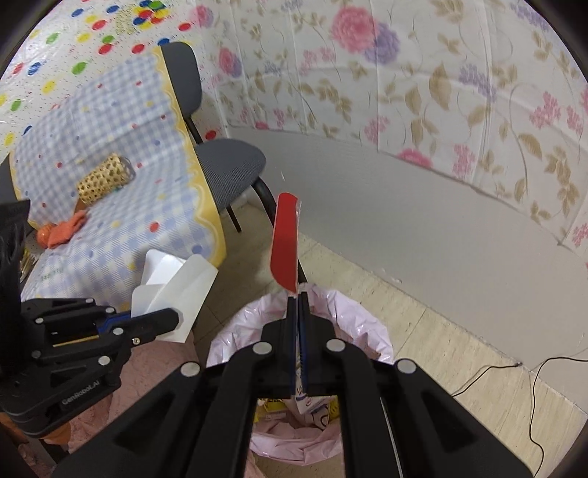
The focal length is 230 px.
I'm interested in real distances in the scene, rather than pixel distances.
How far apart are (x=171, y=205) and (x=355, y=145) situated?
406 millimetres

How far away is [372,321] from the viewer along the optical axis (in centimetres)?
31.7

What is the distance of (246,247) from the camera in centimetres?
89.4

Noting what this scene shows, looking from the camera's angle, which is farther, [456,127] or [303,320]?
[456,127]

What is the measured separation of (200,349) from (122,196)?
0.48 meters

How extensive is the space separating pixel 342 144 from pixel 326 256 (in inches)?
16.27

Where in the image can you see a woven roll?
[105,178]

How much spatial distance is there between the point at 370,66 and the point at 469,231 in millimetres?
384

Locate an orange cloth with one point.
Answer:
(64, 230)

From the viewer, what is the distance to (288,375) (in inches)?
2.69

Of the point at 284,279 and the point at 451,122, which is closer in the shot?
the point at 284,279

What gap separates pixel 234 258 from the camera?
0.86m

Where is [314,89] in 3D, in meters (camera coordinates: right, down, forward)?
(0.050, -0.374, 0.437)

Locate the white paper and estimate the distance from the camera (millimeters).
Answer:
(176, 291), 150 millimeters

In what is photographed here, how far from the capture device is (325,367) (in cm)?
7.2

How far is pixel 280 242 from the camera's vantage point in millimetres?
143

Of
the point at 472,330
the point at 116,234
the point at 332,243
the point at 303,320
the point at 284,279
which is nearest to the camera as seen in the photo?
the point at 303,320

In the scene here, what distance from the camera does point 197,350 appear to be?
0.60 meters

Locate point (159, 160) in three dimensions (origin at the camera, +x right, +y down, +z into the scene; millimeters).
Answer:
(-354, -232, 491)

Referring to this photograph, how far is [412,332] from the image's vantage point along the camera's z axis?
0.55 meters

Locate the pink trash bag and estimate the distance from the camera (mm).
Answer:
(353, 324), 323 mm
